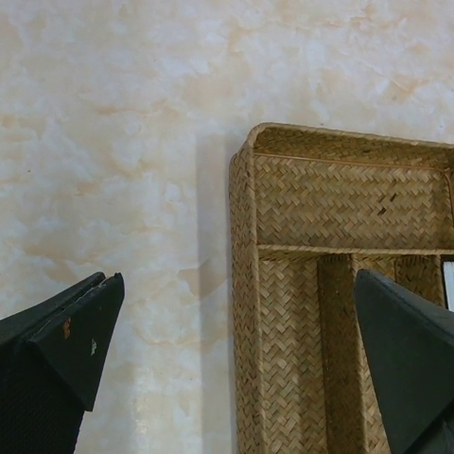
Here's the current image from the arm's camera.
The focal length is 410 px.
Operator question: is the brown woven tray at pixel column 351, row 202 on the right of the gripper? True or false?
True

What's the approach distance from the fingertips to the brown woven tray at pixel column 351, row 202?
Roughly 7.9 inches

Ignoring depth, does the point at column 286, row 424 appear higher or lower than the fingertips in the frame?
Lower

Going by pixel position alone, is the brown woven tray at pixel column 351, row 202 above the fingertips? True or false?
True

